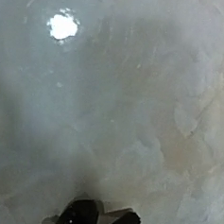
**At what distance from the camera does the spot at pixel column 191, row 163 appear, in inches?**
about 4.6 inches

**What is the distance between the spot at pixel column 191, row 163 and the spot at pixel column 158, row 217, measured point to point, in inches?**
about 1.0 inches

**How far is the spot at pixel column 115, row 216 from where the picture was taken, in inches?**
about 4.1 inches

